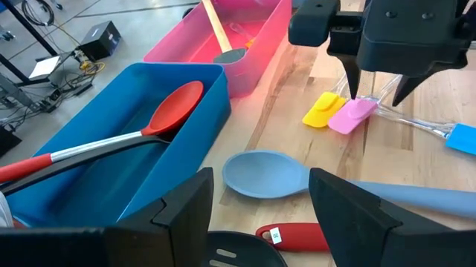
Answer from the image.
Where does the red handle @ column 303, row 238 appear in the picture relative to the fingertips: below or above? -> below
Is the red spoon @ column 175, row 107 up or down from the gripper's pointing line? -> down
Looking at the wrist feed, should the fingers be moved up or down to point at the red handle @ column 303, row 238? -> down
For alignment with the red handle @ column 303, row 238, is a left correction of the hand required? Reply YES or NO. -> NO
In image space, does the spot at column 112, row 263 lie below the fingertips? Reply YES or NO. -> YES
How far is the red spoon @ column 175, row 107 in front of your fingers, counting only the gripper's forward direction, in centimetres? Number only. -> 23.6
